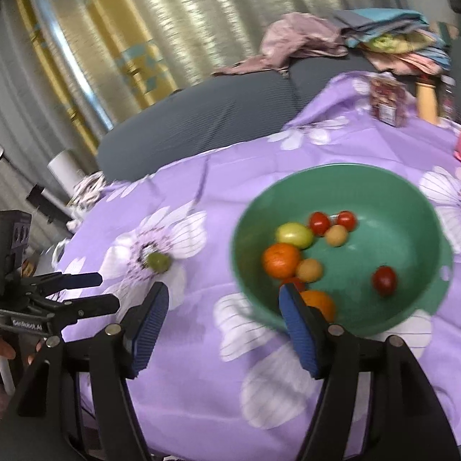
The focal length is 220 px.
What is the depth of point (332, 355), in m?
0.06
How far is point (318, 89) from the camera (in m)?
0.47
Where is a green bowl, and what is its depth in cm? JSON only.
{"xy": [398, 233], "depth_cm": 19.3}
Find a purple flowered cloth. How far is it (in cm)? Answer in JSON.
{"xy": [225, 390], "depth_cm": 15.5}
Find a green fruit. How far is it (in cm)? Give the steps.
Position in the image: (297, 234)
Edges: (277, 229), (313, 240)
Span in the image = sqrt((313 - 277)^2 + (240 - 229)^2) = 38 px
Real span: about 4.6 cm
Distance from the camera = focal length * real span / span in the image = 220 * 4.6 / 38 = 26.6 cm
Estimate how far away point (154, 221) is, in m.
0.41
